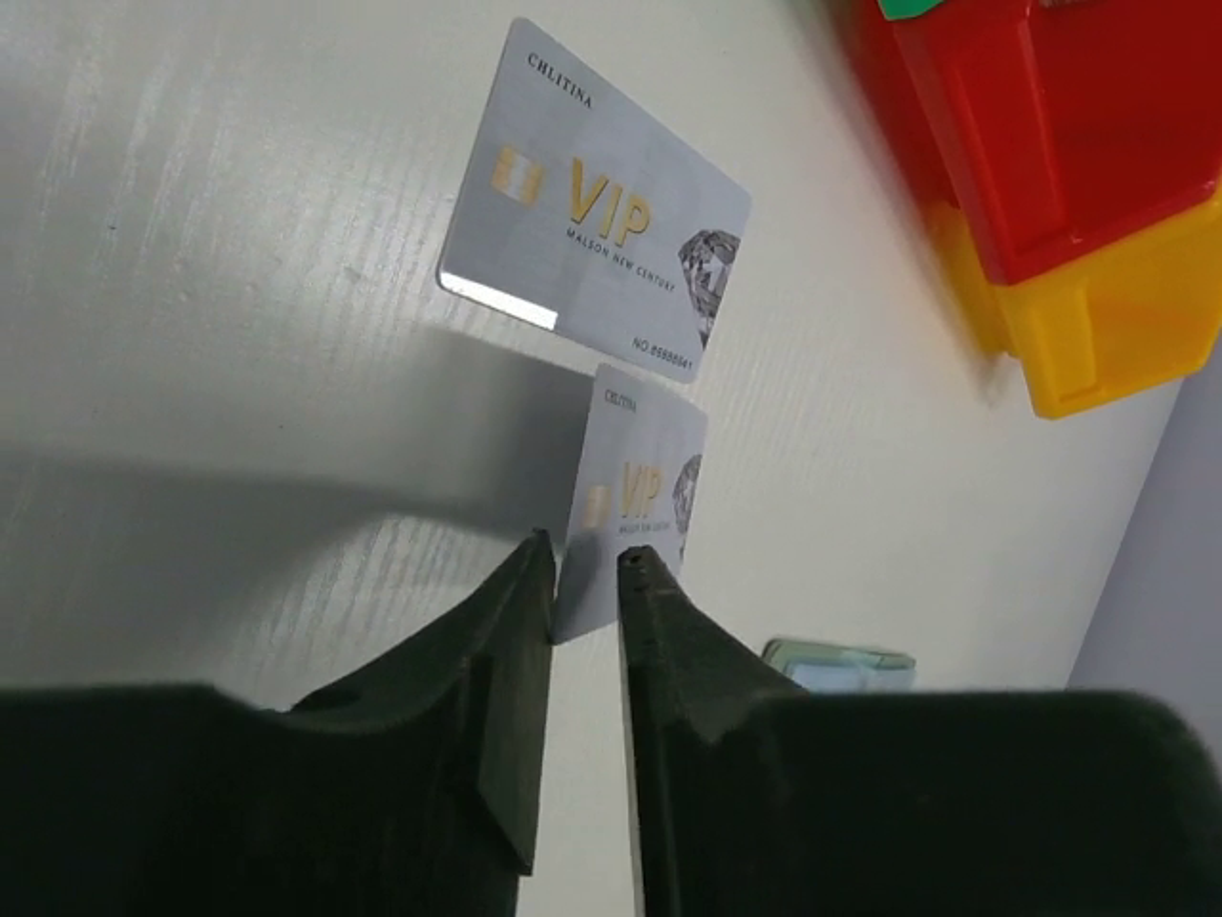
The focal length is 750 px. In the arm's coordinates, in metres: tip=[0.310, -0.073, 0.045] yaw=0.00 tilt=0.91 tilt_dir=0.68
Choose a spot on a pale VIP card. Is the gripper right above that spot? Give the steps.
Pale VIP card: at (638, 472)
Going straight down, the gripper lands at: (491, 517)
Gap right in the picture ≈ 0.028 m
Gap up in the picture ≈ 0.008 m
Picture right, in the arm's axes = (cos(yaw), sin(yaw)) = (cos(0.00), sin(0.00)) = (1.000, 0.000)
Picture up, in the arm's axes = (-sin(yaw), cos(yaw)) = (0.000, 1.000)
Move = gap right * picture right + gap up * picture up = 0.028 * (1.000, 0.000) + 0.008 * (0.000, 1.000) = (0.028, 0.008) m
New position = tip + move = (0.310, -0.073) + (0.028, 0.008) = (0.338, -0.065) m
Distance to move = sqrt(0.028^2 + 0.008^2) = 0.029 m
Lined up (within 0.02 m)? 0.029 >= 0.02, so no
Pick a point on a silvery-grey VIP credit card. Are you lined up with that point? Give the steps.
Silvery-grey VIP credit card: at (596, 230)
Going straight down, the gripper lands at: (491, 517)
Gap right in the picture ≈ 0.032 m
Gap up in the picture ≈ 0.061 m
Picture right, in the arm's axes = (cos(yaw), sin(yaw)) = (cos(0.00), sin(0.00)) = (1.000, 0.000)
Picture up, in the arm's axes = (-sin(yaw), cos(yaw)) = (0.000, 1.000)
Move = gap right * picture right + gap up * picture up = 0.032 * (1.000, 0.000) + 0.061 * (0.000, 1.000) = (0.032, 0.061) m
New position = tip + move = (0.310, -0.073) + (0.032, 0.061) = (0.342, -0.012) m
Distance to move = sqrt(0.032^2 + 0.061^2) = 0.069 m
Lined up (within 0.02 m)? 0.069 >= 0.02, so no
